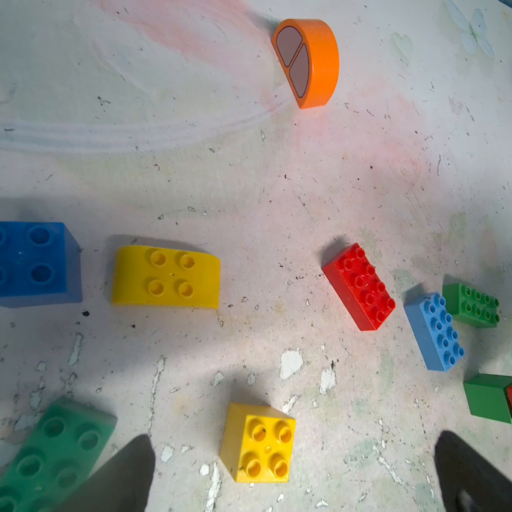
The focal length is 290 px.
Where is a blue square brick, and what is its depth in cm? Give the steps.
Pixel: (429, 318)
Edges: (417, 340), (452, 326)
Apparent size = sqrt((452 - 417)^2 + (340 - 326)^2) = 38 px
True size ≈ 3.7 cm
Distance = focal length * true size / apparent size = 290 * 3.7 / 38 = 28.2 cm
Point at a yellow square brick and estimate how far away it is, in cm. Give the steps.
Pixel: (159, 276)
Edges: (165, 305), (167, 249)
Apparent size = sqrt((167 - 165)^2 + (305 - 249)^2) = 56 px
True size ≈ 3.1 cm
Distance = focal length * true size / apparent size = 290 * 3.1 / 56 = 16.1 cm
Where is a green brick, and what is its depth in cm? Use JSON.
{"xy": [487, 388], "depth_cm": 28.1}
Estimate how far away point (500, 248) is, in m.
0.379
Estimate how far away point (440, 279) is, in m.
0.314
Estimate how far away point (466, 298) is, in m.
0.299
